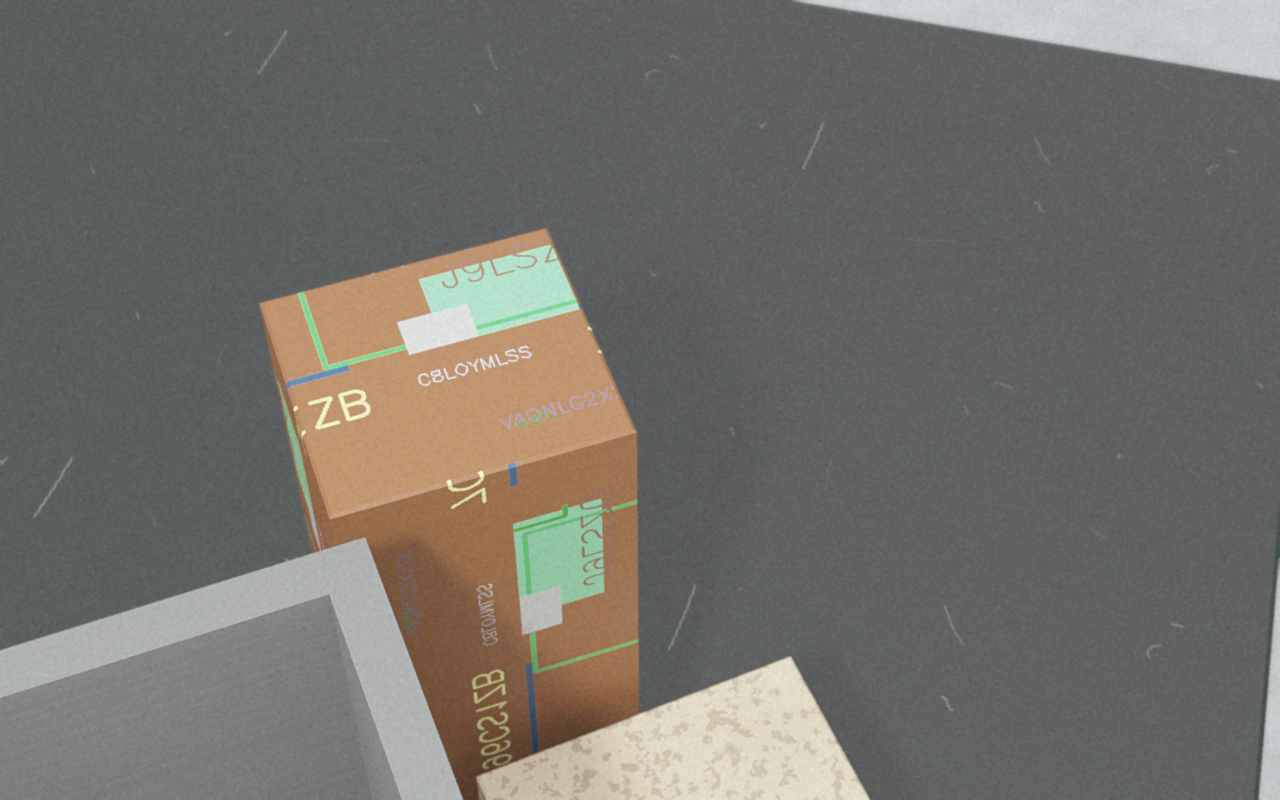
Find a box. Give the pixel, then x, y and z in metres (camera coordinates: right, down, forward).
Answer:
[475, 486], at (-0.037, 0.019, 0.500)

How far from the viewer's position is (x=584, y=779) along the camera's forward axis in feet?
1.906

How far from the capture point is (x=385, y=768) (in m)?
0.444

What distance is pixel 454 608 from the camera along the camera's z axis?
1.756 feet

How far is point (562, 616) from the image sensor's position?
21.84 inches

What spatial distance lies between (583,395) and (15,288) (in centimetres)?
35.8

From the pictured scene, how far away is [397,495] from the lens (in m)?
0.494

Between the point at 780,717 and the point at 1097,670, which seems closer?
the point at 780,717

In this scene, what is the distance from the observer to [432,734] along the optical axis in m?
0.433

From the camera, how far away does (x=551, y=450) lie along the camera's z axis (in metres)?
0.501

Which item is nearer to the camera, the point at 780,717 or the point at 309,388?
the point at 309,388

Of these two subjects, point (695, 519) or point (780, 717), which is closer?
point (780, 717)

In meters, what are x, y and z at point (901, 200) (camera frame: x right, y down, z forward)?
(0.097, -0.074, 0.822)

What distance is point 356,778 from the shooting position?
1.682 ft

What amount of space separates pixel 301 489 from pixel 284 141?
29.4cm

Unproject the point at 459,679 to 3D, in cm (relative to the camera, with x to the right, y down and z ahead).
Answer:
(-4.6, 7.1, 56.1)

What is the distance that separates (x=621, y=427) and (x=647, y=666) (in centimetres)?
20.9

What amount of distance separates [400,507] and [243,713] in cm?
5.7
